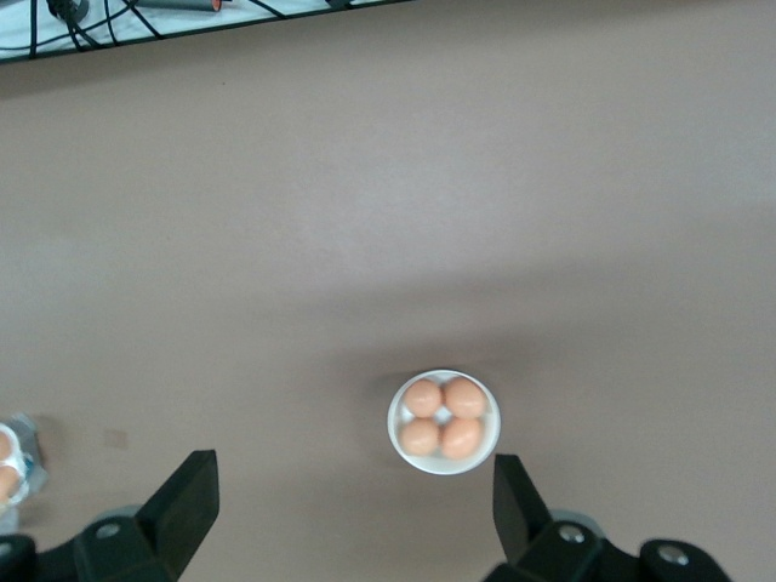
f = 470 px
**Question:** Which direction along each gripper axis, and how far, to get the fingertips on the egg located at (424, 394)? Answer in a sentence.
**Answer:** The fingertips will meet the egg located at (424, 394) after a gripper-frame move of 5.1 cm right, 9.1 cm down and 33.8 cm forward.

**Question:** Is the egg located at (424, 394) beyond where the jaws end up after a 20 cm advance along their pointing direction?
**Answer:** yes

